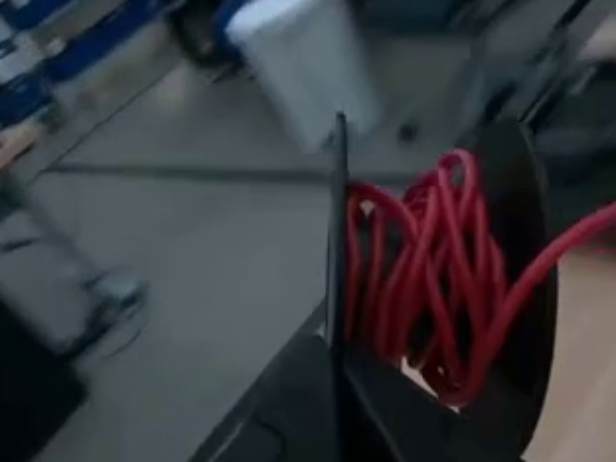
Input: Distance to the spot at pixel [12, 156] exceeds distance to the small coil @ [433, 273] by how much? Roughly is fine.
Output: Around 7 ft.
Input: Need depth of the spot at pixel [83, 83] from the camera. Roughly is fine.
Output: Around 15 ft.
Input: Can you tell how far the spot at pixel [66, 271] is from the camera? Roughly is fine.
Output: Around 10 ft.
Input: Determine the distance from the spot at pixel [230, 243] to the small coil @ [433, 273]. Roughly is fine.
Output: Around 8 ft.
